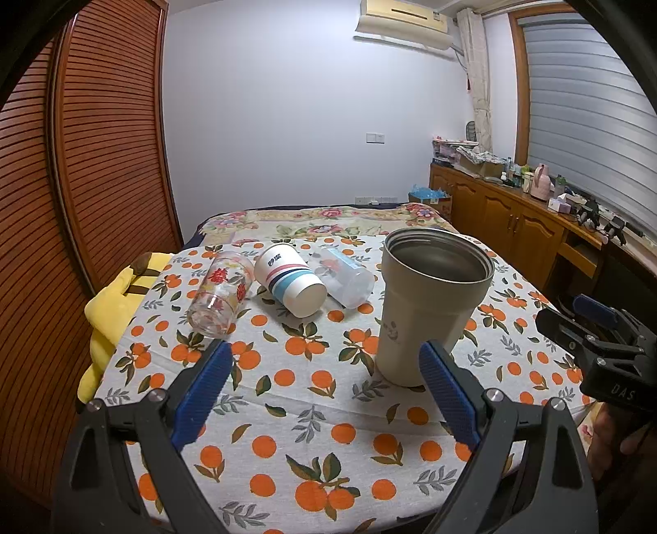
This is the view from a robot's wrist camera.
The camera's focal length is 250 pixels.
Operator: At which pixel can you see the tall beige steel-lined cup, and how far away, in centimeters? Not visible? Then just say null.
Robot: (431, 308), 16 cm
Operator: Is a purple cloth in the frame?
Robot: No.
